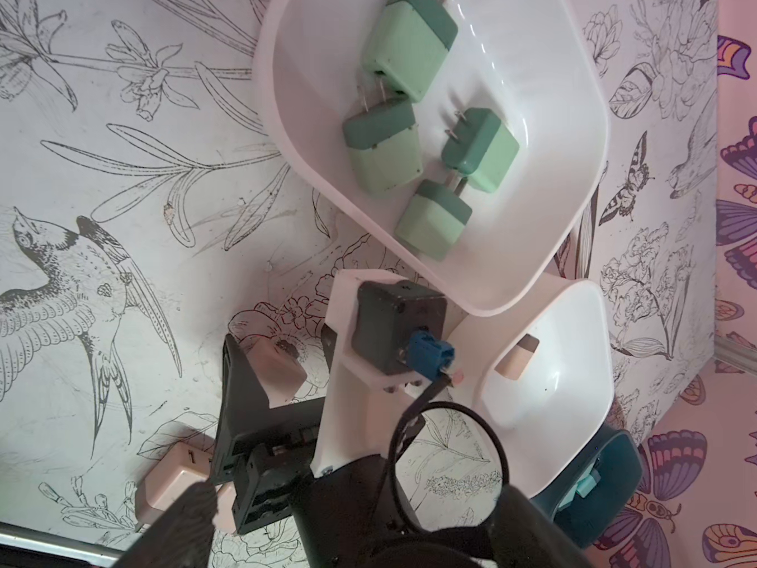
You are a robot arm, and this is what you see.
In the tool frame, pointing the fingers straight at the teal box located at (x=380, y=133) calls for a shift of 14 mm right and 66 mm up.
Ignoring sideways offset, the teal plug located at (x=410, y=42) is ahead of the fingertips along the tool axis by 192 mm.
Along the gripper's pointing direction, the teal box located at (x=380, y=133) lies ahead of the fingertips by 183 mm.
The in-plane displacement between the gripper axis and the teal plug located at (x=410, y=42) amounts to 31 mm right and 111 mm up.
